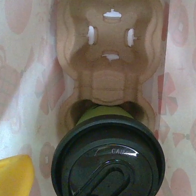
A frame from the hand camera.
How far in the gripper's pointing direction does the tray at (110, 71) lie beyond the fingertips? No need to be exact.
Roughly 130 millimeters.
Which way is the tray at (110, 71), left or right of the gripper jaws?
Left.
